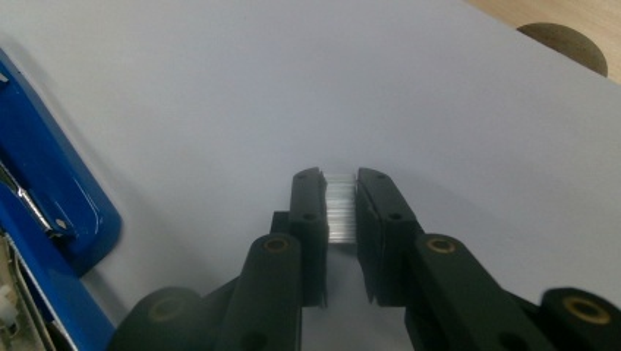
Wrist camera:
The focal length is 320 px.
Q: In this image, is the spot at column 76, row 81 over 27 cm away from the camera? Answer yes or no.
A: No.
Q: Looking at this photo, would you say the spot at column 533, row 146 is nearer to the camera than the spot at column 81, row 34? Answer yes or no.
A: Yes.
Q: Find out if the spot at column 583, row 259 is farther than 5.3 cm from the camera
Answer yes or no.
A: Yes.
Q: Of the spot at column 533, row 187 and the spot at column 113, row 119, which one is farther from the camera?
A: The spot at column 113, row 119.
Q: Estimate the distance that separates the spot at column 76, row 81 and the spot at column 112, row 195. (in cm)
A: Approx. 6.2 cm.
